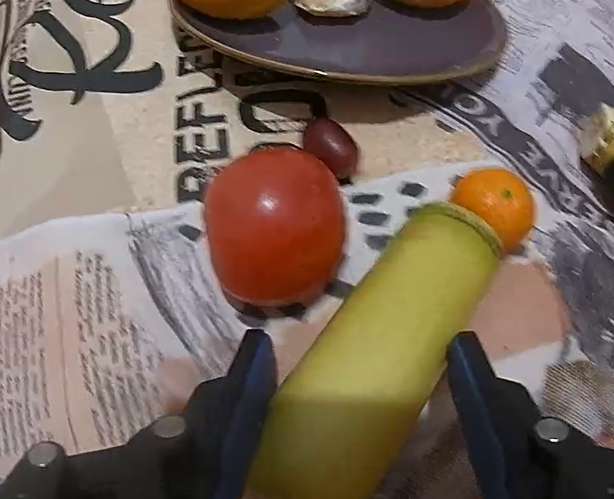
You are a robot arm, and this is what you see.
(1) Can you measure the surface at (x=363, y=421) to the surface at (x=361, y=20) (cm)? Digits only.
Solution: 21.3
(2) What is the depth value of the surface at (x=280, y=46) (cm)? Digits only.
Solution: 20.5
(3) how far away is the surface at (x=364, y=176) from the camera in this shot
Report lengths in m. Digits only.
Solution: 0.179
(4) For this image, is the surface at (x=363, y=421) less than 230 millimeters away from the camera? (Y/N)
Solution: Y
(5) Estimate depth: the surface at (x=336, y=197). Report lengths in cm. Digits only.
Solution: 13.8
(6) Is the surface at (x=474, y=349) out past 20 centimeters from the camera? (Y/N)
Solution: N
